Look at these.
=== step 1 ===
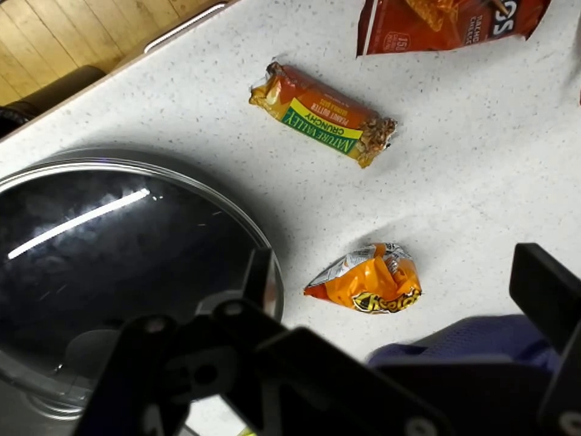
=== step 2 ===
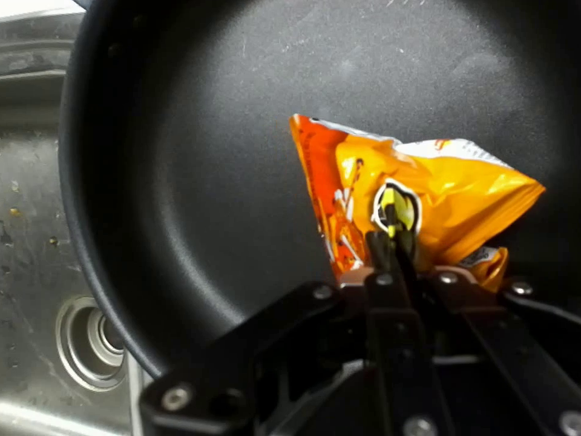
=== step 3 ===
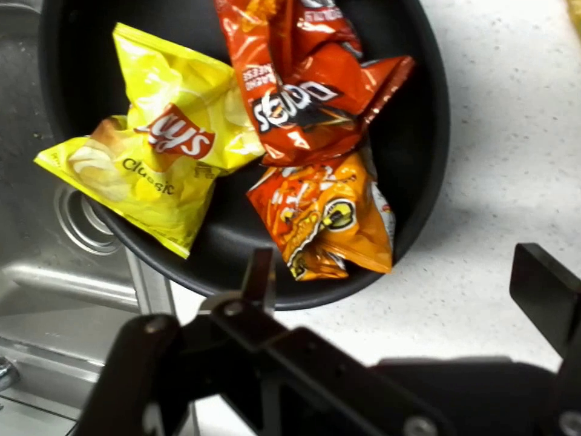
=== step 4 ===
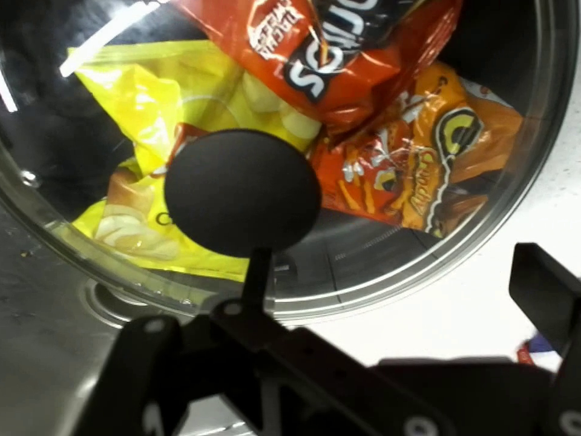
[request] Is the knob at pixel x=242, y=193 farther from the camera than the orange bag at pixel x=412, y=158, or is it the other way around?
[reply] The orange bag is the more distant one.
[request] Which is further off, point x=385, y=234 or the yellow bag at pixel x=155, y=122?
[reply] Probably point x=385, y=234.
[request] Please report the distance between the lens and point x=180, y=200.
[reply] Roughly 16.8 cm from the viewpoint.
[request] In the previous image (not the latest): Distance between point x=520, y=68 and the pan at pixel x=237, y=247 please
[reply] 24.7 cm or so.
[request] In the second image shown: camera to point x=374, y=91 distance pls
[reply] I'd say 23.7 cm.
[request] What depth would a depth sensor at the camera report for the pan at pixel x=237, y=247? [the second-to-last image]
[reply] 38.1 cm from the camera.
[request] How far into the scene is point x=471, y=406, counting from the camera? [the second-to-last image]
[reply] It's about 8.4 cm away.
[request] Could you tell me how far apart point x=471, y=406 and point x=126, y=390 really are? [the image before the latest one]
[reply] Approximately 6.7 cm.
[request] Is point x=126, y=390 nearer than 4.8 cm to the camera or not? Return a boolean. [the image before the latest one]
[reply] False
